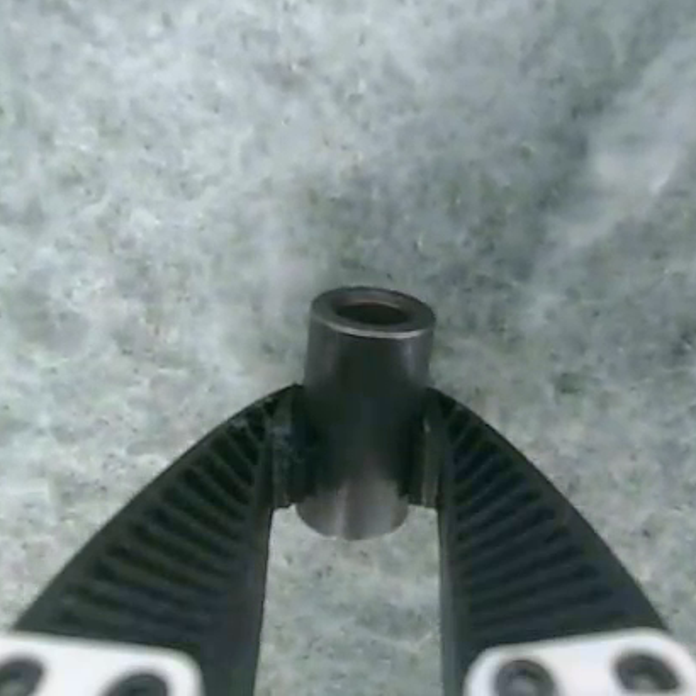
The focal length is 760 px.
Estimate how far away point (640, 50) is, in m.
0.114
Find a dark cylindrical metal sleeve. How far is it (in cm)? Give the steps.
Location: (369, 335)
Endpoints: (348, 539), (375, 289)
Apparent size = √((375 − 348)² + (539 − 289)²) = 251 px
True size ≈ 3.9 cm
Depth = focal length × true size / apparent size = 760 × 3.9 / 251 = 11.8 cm
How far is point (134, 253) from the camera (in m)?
0.124
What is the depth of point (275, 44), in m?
0.114
